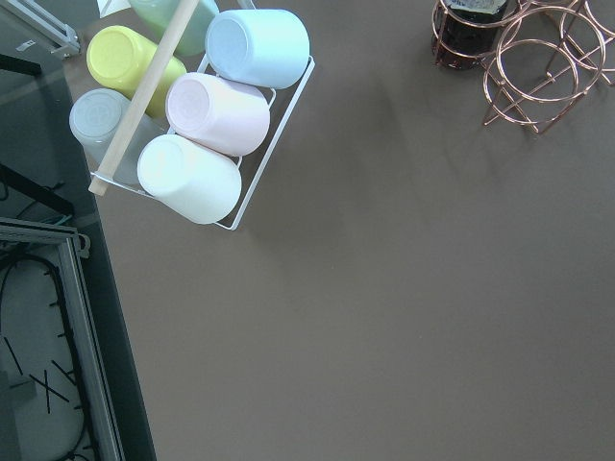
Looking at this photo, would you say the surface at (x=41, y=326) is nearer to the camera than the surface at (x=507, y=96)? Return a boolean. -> False
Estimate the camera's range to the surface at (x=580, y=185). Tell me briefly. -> Estimated at 18.7 inches.
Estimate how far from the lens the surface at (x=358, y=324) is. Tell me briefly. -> About 20.0 inches from the camera.
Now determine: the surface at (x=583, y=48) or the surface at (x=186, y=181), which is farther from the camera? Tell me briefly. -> I'd go with the surface at (x=583, y=48).
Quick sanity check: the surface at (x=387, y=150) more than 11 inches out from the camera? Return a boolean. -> True
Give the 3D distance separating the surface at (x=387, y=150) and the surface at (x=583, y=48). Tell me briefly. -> Looks like 9.4 inches.
